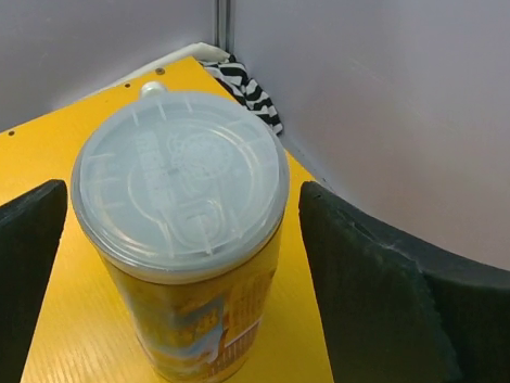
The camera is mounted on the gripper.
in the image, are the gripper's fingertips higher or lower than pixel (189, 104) lower
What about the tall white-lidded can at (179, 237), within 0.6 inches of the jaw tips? no
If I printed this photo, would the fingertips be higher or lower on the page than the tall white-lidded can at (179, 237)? higher
